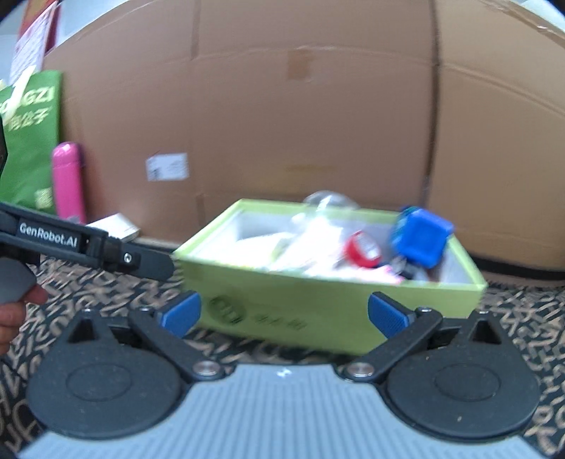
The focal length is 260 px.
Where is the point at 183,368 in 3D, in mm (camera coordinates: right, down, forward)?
(-27, 34, 61)

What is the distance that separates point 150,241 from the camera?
1.471ft

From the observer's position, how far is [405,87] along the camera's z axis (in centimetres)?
27.8

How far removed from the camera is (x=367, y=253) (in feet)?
0.916

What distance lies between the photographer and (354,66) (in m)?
0.281

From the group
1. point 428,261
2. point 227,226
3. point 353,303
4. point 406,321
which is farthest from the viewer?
point 227,226

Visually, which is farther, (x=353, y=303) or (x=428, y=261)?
(x=428, y=261)

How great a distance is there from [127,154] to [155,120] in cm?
9.0

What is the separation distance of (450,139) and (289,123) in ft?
0.739

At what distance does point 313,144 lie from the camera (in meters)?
0.337

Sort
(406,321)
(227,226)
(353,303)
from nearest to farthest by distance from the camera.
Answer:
1. (406,321)
2. (353,303)
3. (227,226)

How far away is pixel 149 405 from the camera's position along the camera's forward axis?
44mm

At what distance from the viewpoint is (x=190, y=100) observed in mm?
339

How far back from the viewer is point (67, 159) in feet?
1.240

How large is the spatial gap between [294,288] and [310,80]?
26.6 centimetres

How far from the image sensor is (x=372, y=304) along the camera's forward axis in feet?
0.376

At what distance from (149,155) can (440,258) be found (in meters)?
0.458

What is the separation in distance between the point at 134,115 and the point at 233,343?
0.400 meters

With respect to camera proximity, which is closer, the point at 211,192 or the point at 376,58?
the point at 376,58

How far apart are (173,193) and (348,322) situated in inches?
13.59

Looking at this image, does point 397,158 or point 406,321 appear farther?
point 397,158

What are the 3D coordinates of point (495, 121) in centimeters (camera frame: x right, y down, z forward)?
(30.3, -17.1, 25.9)

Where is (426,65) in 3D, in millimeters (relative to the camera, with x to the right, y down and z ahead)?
(187, -233, 257)
